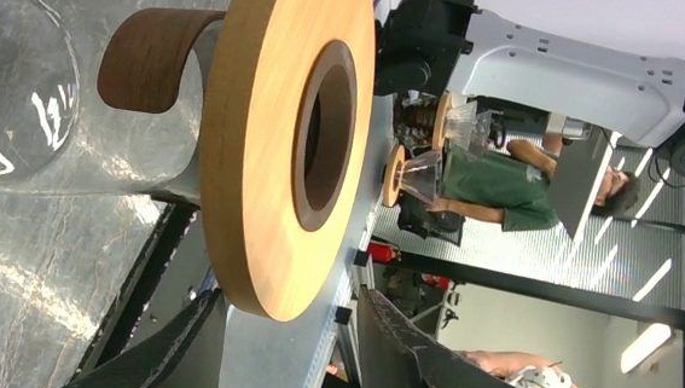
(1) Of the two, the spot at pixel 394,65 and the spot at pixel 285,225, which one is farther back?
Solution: spot at pixel 394,65
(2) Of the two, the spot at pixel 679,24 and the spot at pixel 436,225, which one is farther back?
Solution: spot at pixel 436,225
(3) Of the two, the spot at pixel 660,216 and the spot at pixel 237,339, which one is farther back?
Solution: spot at pixel 660,216
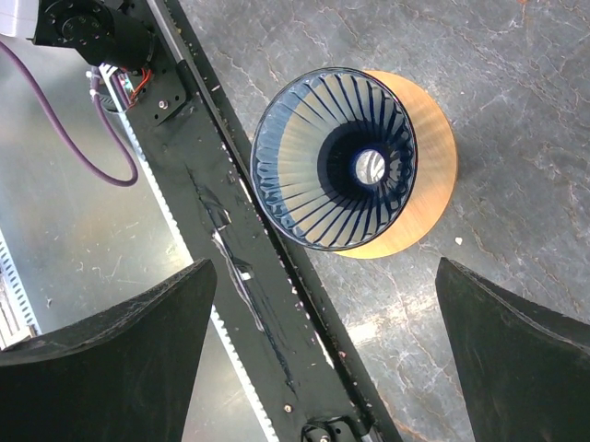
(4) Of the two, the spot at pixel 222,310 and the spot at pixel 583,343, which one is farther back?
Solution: spot at pixel 222,310
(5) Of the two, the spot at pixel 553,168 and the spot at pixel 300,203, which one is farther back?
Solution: spot at pixel 553,168
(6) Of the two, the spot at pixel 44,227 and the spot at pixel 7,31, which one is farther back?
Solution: spot at pixel 44,227
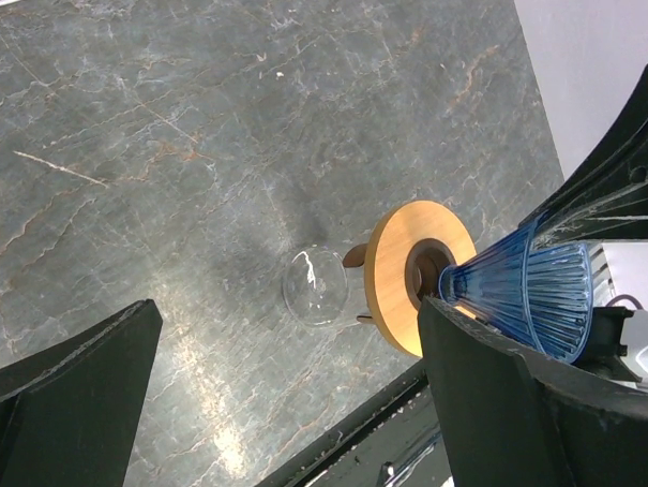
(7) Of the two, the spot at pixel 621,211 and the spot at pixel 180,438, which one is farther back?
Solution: spot at pixel 180,438
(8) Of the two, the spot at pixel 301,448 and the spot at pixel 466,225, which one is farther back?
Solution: spot at pixel 466,225
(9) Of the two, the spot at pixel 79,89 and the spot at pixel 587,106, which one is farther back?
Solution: spot at pixel 587,106
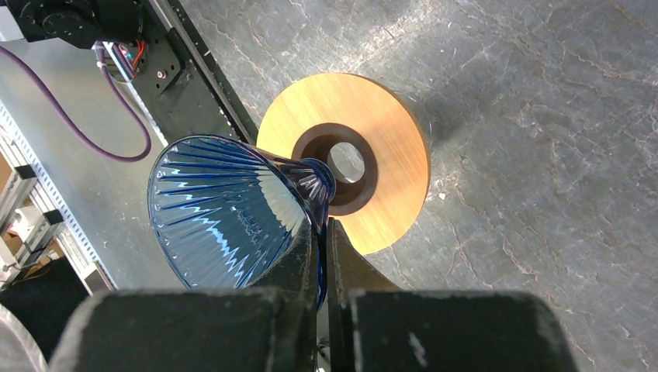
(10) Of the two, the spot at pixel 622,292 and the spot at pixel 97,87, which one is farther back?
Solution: spot at pixel 97,87
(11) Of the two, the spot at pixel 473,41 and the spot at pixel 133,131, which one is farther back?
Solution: spot at pixel 133,131
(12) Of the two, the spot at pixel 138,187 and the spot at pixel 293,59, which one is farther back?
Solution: spot at pixel 138,187
